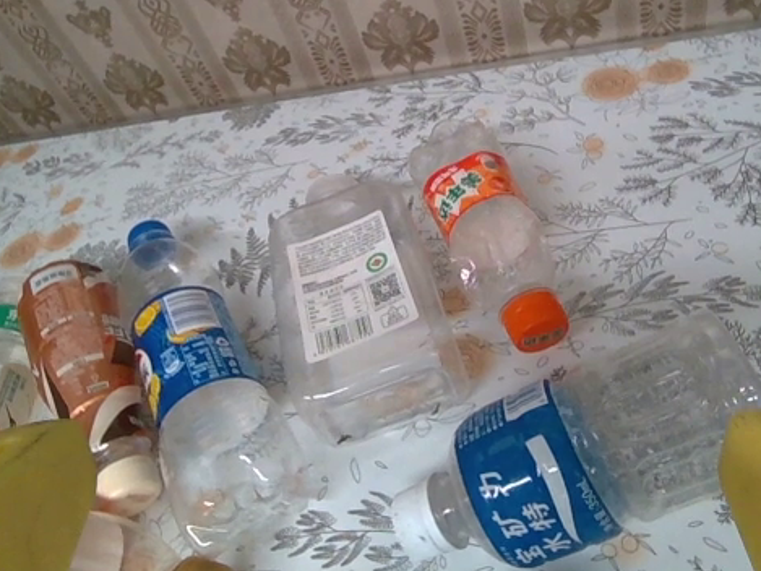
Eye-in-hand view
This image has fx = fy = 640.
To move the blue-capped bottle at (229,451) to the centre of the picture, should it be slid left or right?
Right.
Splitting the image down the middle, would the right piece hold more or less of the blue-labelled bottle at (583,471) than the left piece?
More.
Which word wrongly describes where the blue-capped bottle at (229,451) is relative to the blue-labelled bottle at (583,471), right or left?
Right.
